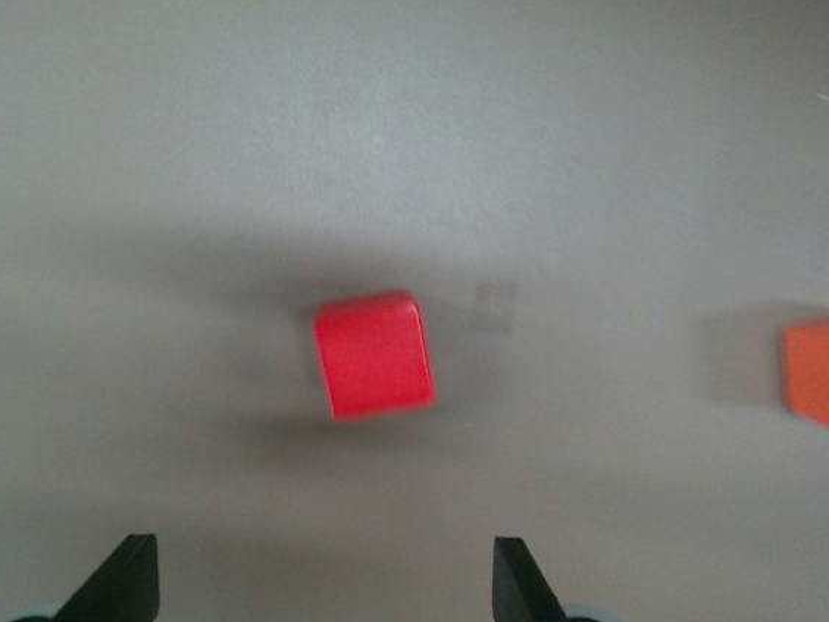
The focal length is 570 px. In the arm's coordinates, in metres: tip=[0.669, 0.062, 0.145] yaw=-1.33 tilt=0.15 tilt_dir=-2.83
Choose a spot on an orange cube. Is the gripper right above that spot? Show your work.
Orange cube: at (804, 343)
Going straight down, the gripper lands at: (339, 406)
Gap right in the picture ~ 0.246 m
Gap up in the picture ~ 0.019 m
Picture right, in the arm's axes = (cos(yaw), sin(yaw)) = (cos(-1.33), sin(-1.33)) = (0.238, -0.971)
Picture up, in the arm's axes = (-sin(yaw), cos(yaw)) = (0.971, 0.238)
Move = gap right * picture right + gap up * picture up = 0.246 * (0.238, -0.971) + 0.019 * (0.971, 0.238) = (0.077, -0.234) m
New position = tip + move = (0.669, 0.062) + (0.077, -0.234) = (0.746, -0.172) m
Length of the move = sqrt(0.077**2 + (-0.234)**2) = 0.246 m
Lined up (within 0.02 m)? 0.246 >= 0.02, so no
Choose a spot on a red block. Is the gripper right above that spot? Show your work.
Red block: at (369, 335)
Going straight down, the gripper lands at: (339, 406)
Gap right in the picture ~ 0.016 m
Gap up in the picture ~ 0.034 m
Picture right, in the arm's axes = (cos(yaw), sin(yaw)) = (cos(-1.33), sin(-1.33)) = (0.238, -0.971)
Picture up, in the arm's axes = (-sin(yaw), cos(yaw)) = (0.971, 0.238)
Move = gap right * picture right + gap up * picture up = 0.016 * (0.238, -0.971) + 0.034 * (0.971, 0.238) = (0.037, -0.007) m
New position = tip + move = (0.669, 0.062) + (0.037, -0.007) = (0.706, 0.055) m
Length of the move = sqrt(0.037**2 + (-0.007)**2) = 0.038 m
Lined up (within 0.02 m)? 0.038 >= 0.02, so no
